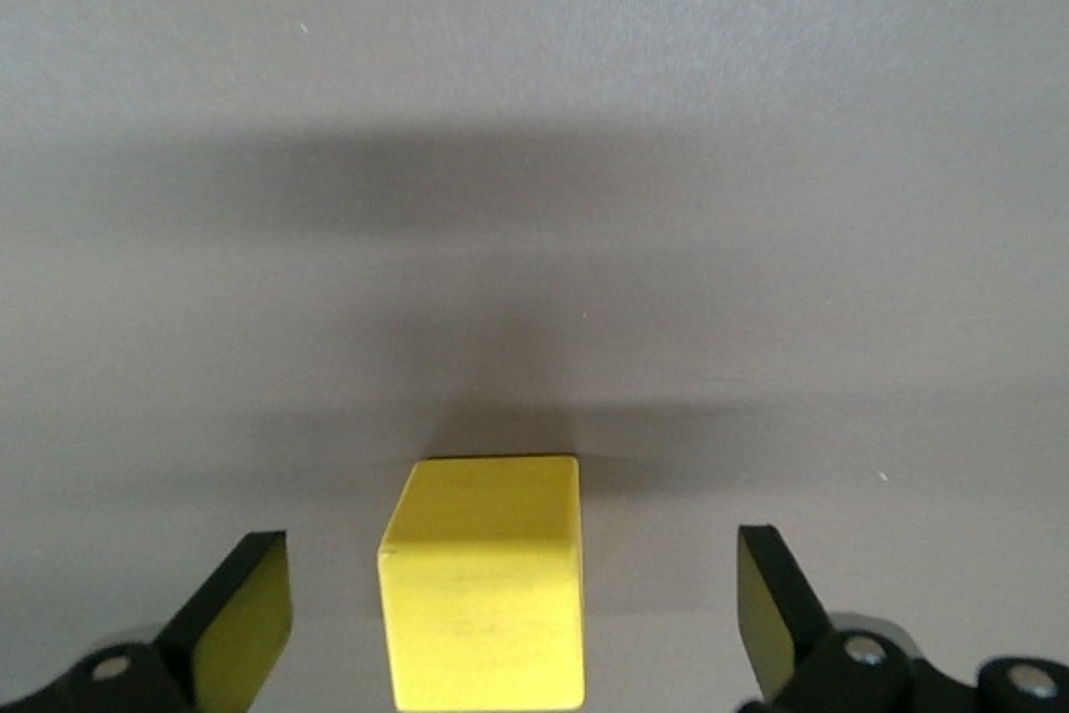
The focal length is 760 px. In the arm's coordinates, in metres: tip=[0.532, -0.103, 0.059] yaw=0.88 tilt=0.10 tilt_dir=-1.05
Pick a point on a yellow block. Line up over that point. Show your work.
Yellow block: at (483, 538)
Spot straight below the gripper: (533, 419)
Error right in the image ~ -0.010 m
Error up in the image ~ -0.013 m
Image right, in the arm's axes = (cos(yaw), sin(yaw)) = (cos(0.88), sin(0.88)) = (0.637, 0.771)
Image up, in the arm's axes = (-sin(yaw), cos(yaw)) = (-0.771, 0.637)
Move = error right * image right + error up * image up = -0.010 * (0.637, 0.771) + (-0.013) * (-0.771, 0.637) = (0.004, -0.016) m
Target = tip + move = (0.532, -0.103) + (0.004, -0.016) = (0.536, -0.119) m
Distance to move = sqrt(0.004**2 + (-0.016)**2) = 0.016 m
Lined up already (within 0.02 m)? 0.016 < 0.02, so yes
